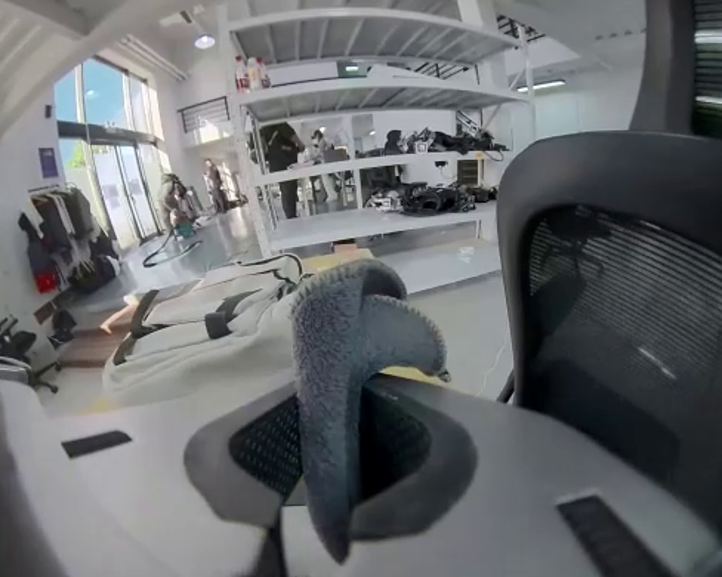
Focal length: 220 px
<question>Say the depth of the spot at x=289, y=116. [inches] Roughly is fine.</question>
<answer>51 inches</answer>
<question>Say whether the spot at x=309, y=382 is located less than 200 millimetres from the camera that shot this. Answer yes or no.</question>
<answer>yes</answer>
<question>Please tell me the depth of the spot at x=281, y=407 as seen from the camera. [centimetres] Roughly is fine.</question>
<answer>8 centimetres</answer>
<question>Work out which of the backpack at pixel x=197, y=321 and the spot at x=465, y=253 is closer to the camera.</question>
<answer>the backpack at pixel x=197, y=321</answer>
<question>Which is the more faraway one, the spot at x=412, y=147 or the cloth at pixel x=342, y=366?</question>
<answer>the spot at x=412, y=147</answer>
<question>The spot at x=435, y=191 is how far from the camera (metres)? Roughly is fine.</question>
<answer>1.43 metres</answer>
